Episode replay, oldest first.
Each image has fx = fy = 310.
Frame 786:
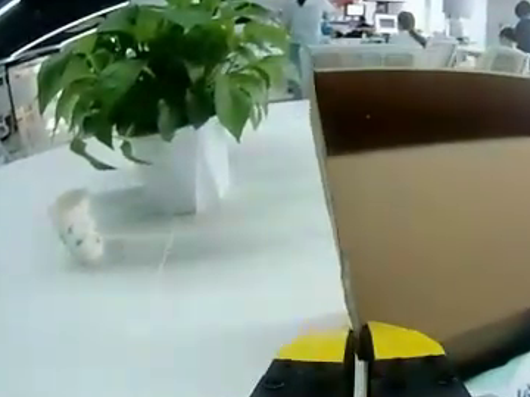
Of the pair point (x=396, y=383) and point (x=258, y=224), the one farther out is point (x=258, y=224).
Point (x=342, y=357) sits 86 mm from the camera.
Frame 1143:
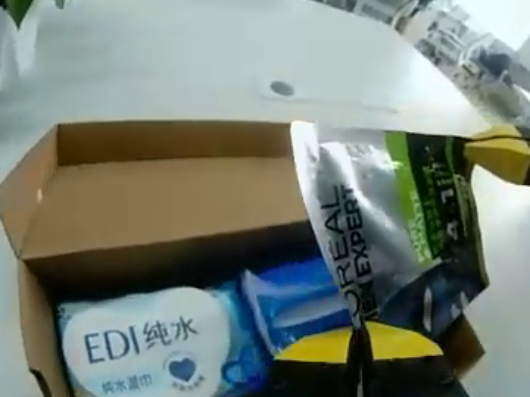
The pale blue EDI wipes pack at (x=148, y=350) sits 159 mm from the camera.
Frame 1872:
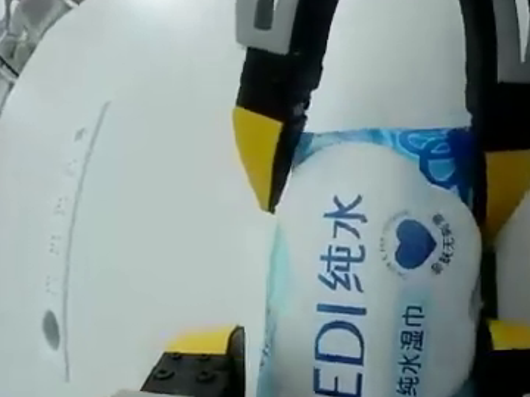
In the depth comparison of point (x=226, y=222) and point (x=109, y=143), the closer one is point (x=226, y=222).
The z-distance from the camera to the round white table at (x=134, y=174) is 253 mm.
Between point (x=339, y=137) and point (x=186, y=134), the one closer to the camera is point (x=339, y=137).
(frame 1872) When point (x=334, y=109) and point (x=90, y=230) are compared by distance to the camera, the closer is point (x=334, y=109).
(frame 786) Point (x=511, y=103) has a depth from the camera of 191 mm.
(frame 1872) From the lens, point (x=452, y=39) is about 185 mm away.
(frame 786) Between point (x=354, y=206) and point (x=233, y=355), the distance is 163 mm.
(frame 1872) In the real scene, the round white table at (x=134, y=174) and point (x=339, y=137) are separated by 193 mm, point to point.
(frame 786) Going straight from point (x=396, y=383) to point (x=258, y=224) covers 334 mm.
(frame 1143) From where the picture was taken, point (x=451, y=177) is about 168 mm away.
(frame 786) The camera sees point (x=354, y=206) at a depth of 186 mm.
